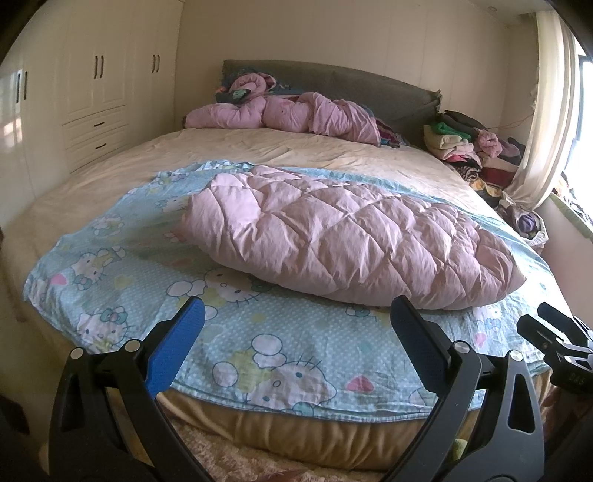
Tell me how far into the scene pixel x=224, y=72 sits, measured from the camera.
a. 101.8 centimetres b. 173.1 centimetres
b.
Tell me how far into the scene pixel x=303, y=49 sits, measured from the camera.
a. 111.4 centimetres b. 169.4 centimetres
b.
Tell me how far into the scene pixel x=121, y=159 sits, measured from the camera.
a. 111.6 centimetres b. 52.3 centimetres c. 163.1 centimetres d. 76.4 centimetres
d.
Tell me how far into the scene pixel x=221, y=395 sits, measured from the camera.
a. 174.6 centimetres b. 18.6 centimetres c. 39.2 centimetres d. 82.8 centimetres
b.
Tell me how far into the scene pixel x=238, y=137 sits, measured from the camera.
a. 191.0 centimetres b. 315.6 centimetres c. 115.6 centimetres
c.
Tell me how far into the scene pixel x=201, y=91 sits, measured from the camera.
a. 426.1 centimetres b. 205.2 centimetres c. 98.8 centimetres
b.
